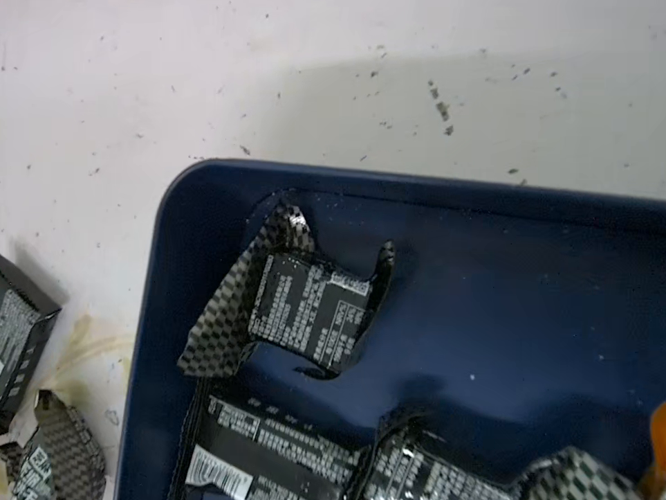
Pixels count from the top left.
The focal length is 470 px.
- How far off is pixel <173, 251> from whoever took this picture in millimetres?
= 149
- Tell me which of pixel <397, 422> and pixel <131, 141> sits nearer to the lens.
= pixel <397, 422>
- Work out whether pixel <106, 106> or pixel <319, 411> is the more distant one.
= pixel <106, 106>
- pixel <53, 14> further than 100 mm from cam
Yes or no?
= yes
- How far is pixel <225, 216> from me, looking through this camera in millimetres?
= 174
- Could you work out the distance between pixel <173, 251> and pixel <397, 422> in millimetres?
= 91
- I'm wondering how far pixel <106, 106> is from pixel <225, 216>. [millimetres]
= 106
